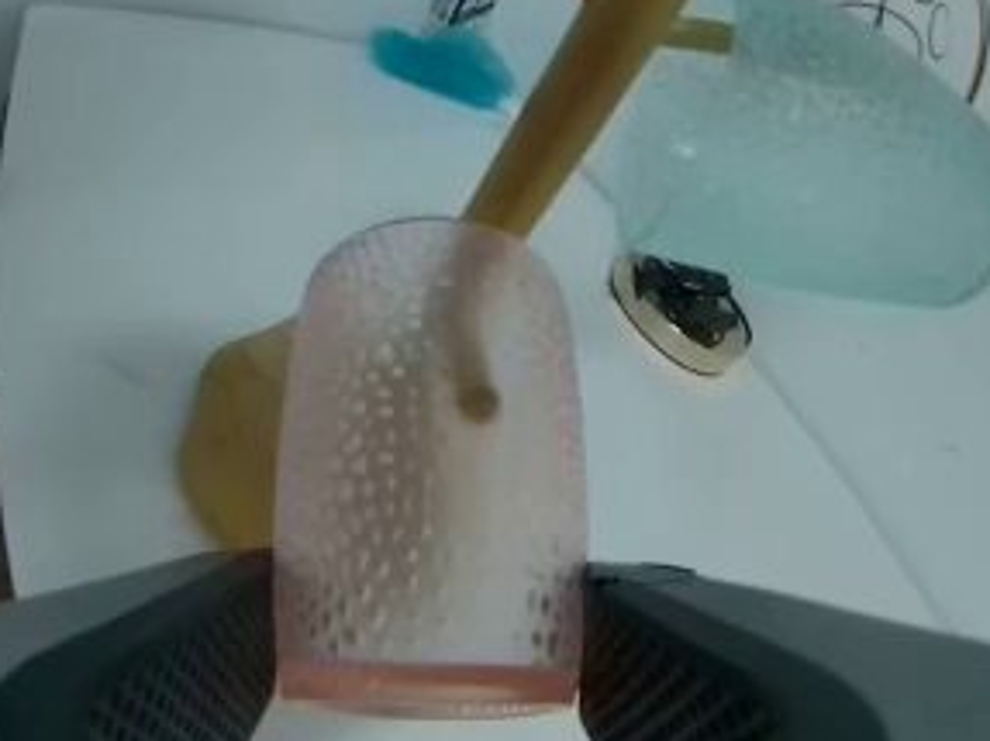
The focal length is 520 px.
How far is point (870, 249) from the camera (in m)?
0.10
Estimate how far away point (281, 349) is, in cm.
25.3
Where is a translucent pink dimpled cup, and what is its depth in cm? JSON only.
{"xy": [432, 508], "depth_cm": 7.9}
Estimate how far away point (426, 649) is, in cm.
6.9
